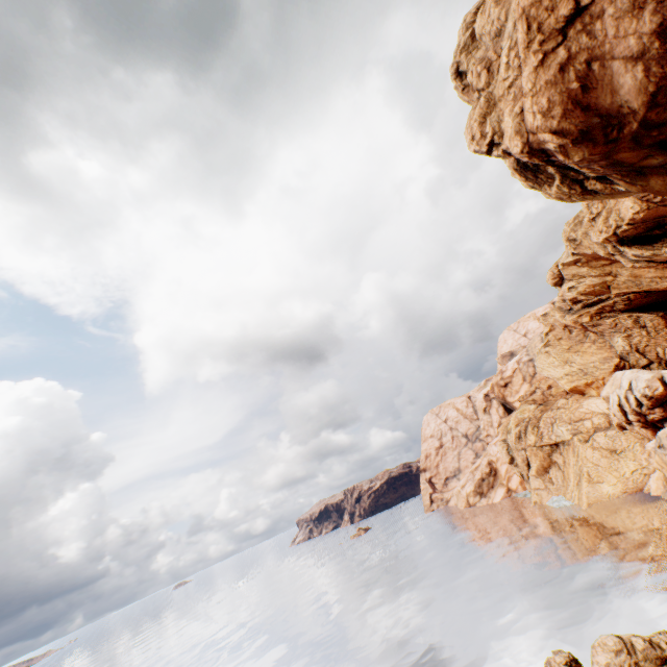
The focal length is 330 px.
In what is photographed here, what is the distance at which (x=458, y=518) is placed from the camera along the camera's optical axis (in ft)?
243

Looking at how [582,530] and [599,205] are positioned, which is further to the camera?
[582,530]

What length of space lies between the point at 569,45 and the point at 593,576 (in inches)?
1549

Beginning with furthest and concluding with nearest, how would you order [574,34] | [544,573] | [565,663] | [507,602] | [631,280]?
[631,280] > [544,573] > [507,602] > [565,663] > [574,34]

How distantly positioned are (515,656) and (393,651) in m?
13.1

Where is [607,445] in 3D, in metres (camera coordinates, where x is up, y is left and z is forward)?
(-16.87, -41.20, 50.22)

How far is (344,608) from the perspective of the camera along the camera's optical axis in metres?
50.3

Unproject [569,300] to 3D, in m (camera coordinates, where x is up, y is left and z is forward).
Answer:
(5.09, -36.59, 51.69)

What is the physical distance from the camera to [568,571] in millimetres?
32250

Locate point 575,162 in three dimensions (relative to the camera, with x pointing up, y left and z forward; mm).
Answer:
(7265, -10268, 14133)

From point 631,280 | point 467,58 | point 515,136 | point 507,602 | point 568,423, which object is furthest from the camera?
point 568,423

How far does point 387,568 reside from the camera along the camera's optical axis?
60.7m

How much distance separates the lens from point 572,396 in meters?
61.7

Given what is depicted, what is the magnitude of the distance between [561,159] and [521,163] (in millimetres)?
6228

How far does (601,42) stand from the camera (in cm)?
1169

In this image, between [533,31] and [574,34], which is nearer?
[574,34]

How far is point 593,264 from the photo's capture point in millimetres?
44250

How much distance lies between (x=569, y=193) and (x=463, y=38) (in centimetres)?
1637

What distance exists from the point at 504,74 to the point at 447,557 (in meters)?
60.3

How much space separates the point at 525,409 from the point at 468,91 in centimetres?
6203

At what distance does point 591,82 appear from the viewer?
40.6 feet

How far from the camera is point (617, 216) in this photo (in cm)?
3102

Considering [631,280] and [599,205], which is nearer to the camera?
[599,205]
